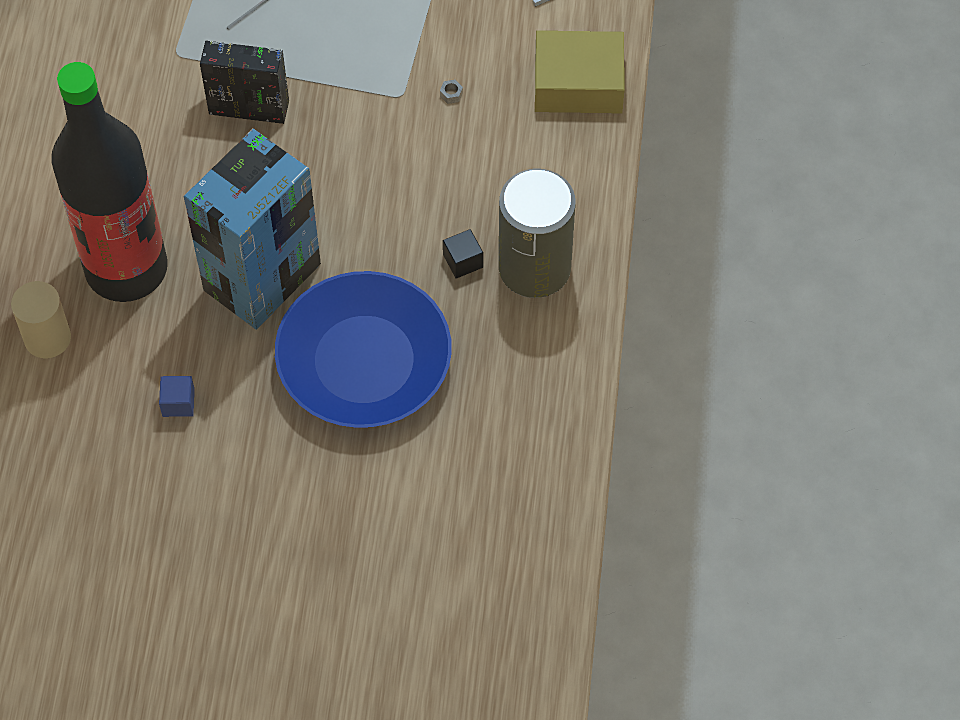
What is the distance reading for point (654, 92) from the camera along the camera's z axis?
3.231 meters

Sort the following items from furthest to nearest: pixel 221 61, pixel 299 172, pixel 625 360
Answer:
pixel 625 360
pixel 221 61
pixel 299 172

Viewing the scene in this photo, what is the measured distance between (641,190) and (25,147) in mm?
1129

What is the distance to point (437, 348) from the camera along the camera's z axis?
6.920ft

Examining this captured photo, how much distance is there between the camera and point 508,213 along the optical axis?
2.052 metres

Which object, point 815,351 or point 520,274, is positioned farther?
point 815,351

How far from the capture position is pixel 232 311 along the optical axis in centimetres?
214.4

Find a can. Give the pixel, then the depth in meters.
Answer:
(536, 232), 2.047 meters

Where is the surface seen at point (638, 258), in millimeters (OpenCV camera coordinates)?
(207, -132, 3110)

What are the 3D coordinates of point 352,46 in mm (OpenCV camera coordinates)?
(-122, -300, 2279)

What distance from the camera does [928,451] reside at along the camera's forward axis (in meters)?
2.981

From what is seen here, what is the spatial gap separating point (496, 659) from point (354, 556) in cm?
15.3

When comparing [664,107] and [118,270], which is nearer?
[118,270]

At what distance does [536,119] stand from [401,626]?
1.714 feet

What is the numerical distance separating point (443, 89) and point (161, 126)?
0.267 meters

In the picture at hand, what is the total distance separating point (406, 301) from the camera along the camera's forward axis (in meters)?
2.133

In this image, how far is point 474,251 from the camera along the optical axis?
2.143m

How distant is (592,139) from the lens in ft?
7.322

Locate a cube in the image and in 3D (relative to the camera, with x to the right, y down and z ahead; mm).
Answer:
[176,396], at (-264, 32, 2077)
